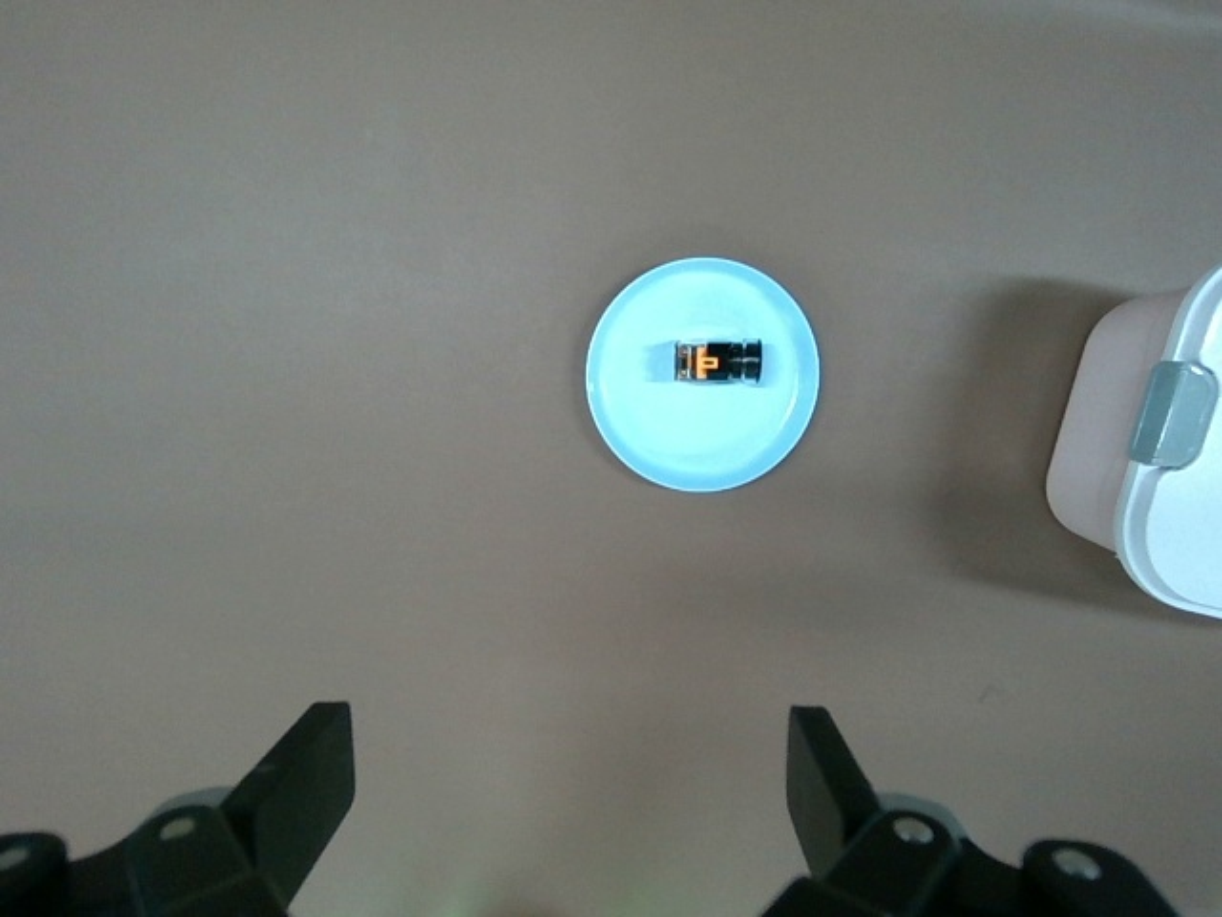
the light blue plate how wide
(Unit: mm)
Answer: 186
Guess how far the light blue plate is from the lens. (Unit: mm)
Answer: 613
